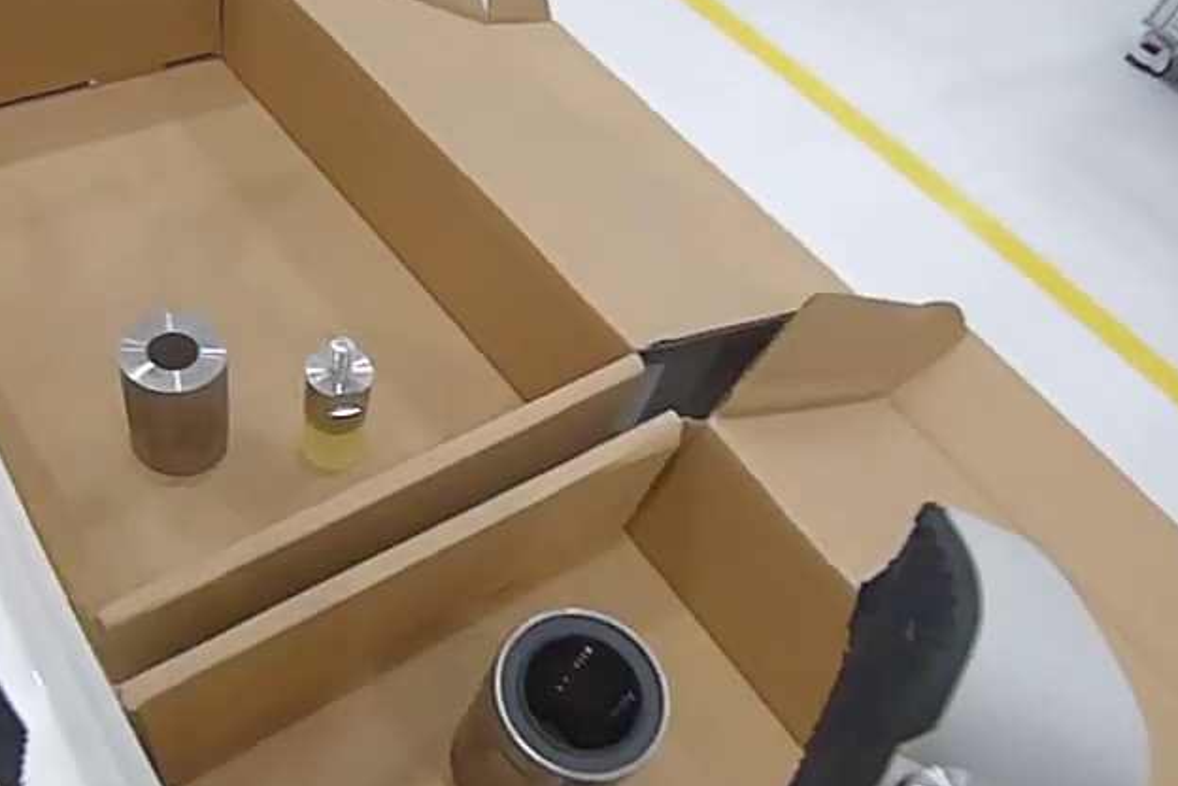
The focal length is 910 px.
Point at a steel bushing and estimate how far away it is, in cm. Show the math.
Pixel: (174, 390)
Edge pixels: (170, 316), (179, 476)
Size in the image = √((179 - 170)² + (476 - 316)²) = 160 px
Physical size ≈ 6.0 cm
Distance from the camera = focal length × physical size / size in the image = 910 × 6.0 / 160 = 34.1 cm
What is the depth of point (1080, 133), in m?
2.044
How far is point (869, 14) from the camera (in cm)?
212.9
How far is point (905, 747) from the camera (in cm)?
8.4
